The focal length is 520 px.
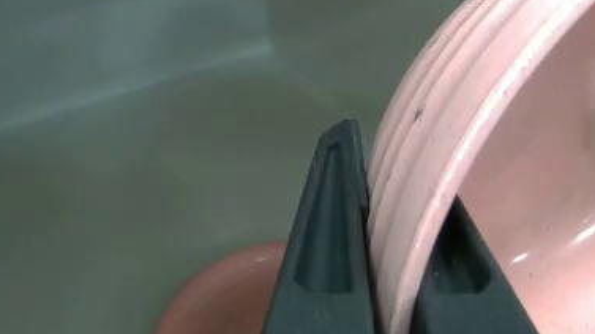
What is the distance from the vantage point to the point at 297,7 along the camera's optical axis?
22.36 inches

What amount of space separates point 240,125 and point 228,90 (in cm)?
6.3

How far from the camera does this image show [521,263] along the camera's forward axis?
159mm

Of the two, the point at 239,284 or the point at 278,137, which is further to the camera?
the point at 278,137

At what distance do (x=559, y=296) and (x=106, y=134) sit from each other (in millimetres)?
474

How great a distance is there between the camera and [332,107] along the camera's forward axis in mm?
573

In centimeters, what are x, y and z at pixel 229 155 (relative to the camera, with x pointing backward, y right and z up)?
(-51.5, -6.6, 1.1)

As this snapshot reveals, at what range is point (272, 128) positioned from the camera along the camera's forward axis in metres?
0.546

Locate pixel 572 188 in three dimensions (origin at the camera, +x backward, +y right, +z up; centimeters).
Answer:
(-15.7, 8.7, -0.7)

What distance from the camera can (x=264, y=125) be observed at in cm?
55.1

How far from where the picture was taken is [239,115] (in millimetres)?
564

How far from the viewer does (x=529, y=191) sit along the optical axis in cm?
15.2

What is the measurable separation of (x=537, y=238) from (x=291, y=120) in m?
0.414

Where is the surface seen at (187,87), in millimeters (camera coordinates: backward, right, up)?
(-598, -124, 90)

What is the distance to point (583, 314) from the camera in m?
0.155

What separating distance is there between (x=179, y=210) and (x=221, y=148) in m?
0.090

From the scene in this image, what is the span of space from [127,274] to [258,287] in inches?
4.38

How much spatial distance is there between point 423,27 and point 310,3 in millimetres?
157

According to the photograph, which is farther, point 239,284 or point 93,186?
point 93,186

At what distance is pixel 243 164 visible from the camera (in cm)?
50.5
